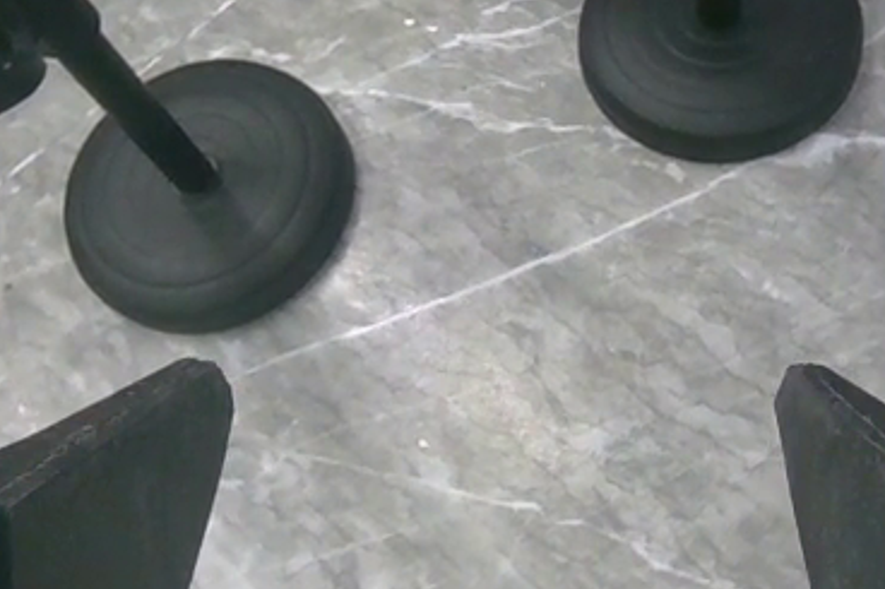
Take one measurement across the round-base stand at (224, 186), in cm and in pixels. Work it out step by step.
True size ≈ 11.3 cm
Edge pixels: (96, 295), (324, 102)
Apparent size = √((324 - 96)² + (295 - 102)²) = 299 px
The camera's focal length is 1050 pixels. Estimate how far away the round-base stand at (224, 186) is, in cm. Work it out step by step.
Depth = focal length × true size / apparent size = 1050 × 11.3 / 299 = 39.7 cm
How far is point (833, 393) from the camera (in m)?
0.128
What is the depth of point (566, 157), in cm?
40.3
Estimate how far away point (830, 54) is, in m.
0.390
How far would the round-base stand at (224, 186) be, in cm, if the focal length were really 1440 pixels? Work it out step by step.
Depth = focal length × true size / apparent size = 1440 × 11.3 / 299 = 54.4 cm
